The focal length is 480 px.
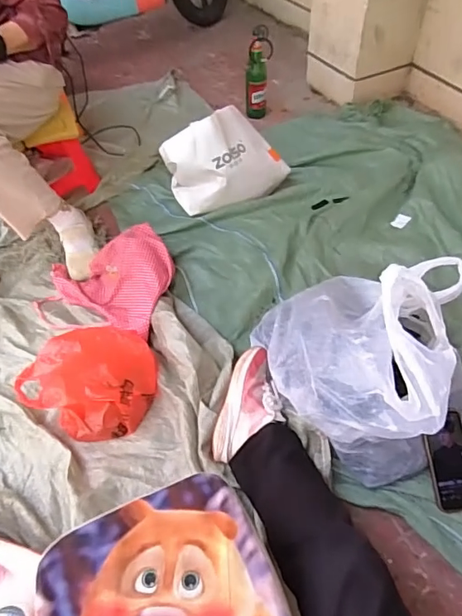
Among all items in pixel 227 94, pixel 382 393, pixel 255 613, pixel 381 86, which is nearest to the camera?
pixel 255 613

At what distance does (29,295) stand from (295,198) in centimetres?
77.7

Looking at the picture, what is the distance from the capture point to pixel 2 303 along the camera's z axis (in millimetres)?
1201

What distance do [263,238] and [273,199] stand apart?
5.21 inches

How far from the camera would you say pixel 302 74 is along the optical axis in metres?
2.005

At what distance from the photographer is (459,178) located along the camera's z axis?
1.320 meters

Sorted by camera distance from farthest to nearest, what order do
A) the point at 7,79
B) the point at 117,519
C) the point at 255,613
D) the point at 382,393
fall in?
the point at 7,79
the point at 382,393
the point at 117,519
the point at 255,613

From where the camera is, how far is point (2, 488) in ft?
2.948

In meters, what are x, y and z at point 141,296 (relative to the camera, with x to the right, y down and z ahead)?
(-0.208, -0.026, 1.134)

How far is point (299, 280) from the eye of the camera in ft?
3.918

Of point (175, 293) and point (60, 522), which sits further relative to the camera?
point (175, 293)

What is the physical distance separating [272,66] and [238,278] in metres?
1.332

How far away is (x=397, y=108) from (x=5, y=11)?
117.3cm

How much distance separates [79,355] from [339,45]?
140.9 centimetres

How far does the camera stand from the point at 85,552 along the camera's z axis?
1.927 feet

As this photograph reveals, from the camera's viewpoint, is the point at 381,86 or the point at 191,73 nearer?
the point at 381,86

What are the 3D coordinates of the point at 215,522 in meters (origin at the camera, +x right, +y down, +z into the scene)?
(-0.019, 0.262, 0.591)

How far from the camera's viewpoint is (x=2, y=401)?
3.262 feet

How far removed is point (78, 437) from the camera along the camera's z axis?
0.957 metres

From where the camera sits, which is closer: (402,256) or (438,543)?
(438,543)

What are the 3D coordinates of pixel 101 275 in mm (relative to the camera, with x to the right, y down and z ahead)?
(-330, -83, 1233)

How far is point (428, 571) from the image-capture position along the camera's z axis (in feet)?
2.540

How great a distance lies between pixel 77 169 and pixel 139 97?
553 millimetres
